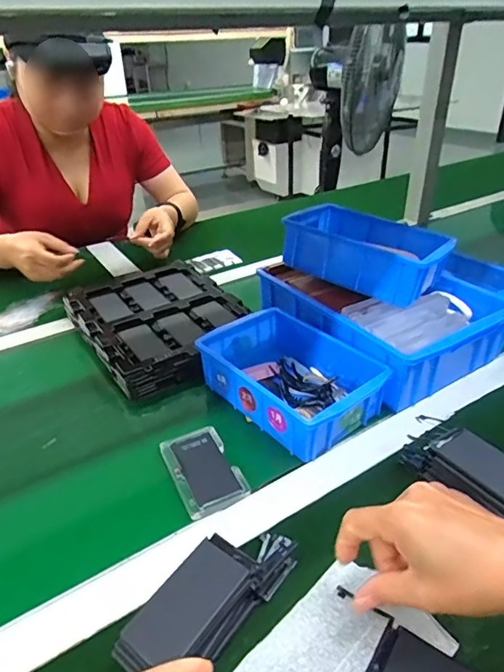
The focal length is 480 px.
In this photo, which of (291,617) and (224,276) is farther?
(224,276)

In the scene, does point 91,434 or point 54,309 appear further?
point 54,309

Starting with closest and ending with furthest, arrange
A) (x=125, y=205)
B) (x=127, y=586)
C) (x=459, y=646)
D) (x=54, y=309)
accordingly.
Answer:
(x=459, y=646), (x=127, y=586), (x=54, y=309), (x=125, y=205)

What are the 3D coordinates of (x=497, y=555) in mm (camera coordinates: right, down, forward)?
(142, 127, 276)

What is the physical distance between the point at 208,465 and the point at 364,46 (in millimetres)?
1189

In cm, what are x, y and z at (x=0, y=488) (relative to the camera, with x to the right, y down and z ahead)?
(-25.1, 15.3, 47.8)

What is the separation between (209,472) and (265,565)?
0.14 m

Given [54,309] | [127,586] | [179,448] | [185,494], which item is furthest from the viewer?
[54,309]

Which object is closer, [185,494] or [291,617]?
[291,617]

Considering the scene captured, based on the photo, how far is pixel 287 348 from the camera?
0.64 metres

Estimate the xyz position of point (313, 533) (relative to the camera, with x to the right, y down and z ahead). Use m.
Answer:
(0.058, 0.187, 0.454)

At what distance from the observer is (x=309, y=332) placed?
60.4 cm

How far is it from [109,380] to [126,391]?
2.9 cm

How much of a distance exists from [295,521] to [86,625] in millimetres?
197

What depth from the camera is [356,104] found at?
1367mm

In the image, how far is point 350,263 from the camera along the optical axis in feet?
1.95

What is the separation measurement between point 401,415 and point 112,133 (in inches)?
32.24

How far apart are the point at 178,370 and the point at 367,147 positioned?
1230 millimetres

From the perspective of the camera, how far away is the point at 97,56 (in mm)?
724

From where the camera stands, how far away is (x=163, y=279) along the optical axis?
79.7 cm

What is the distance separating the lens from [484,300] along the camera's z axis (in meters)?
0.63

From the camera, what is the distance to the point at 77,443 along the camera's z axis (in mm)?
524

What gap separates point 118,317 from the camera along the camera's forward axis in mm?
697
